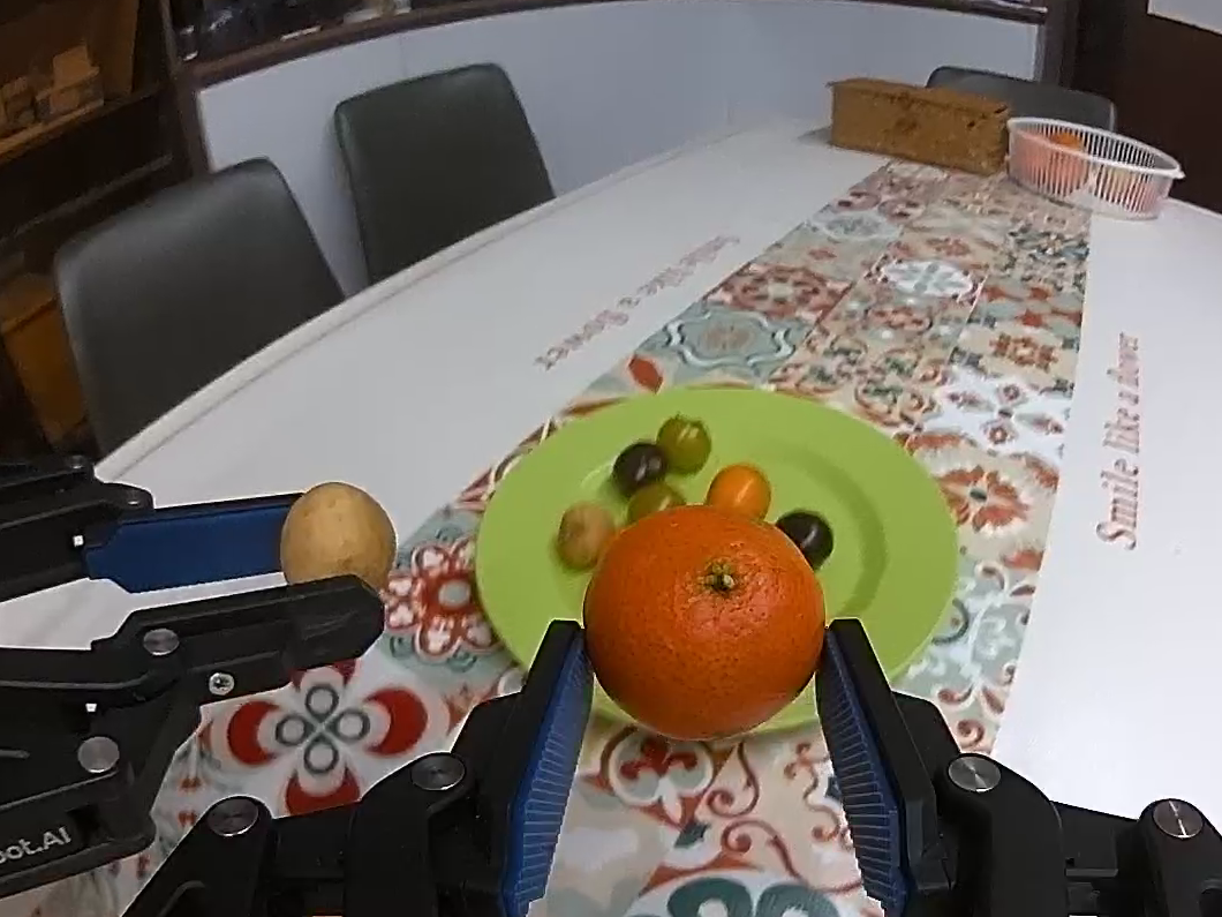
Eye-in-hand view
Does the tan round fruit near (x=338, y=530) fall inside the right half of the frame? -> no
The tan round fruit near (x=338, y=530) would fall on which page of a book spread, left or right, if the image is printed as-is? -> left
